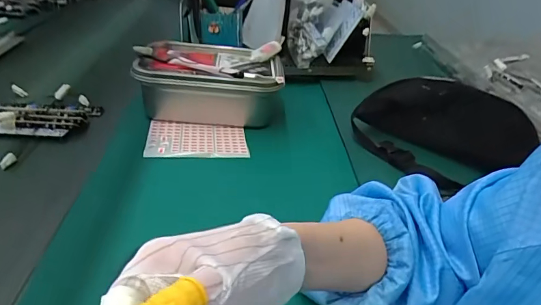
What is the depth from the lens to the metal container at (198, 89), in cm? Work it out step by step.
Opposite edges: (130, 72), (284, 86)
Real size across the line of sight ≈ 26.4 cm
Size in the image = sqrt((284 - 130)^2 + (86 - 72)^2) = 155 px
Focal length ≈ 400 px
Distance = focal length * real size / size in the image = 400 * 26.4 / 155 = 68.1 cm
